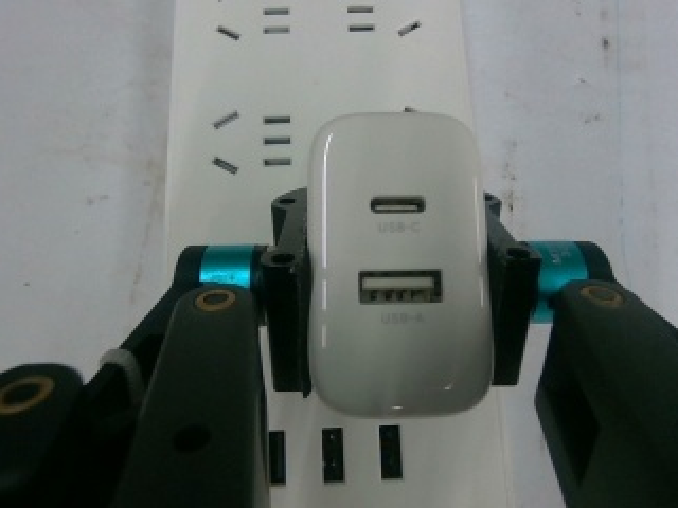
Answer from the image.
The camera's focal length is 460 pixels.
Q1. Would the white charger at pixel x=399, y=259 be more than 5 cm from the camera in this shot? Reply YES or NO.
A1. YES.

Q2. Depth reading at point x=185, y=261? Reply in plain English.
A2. The depth is 8.9 cm.

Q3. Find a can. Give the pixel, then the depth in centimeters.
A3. I can't find the can in this picture.

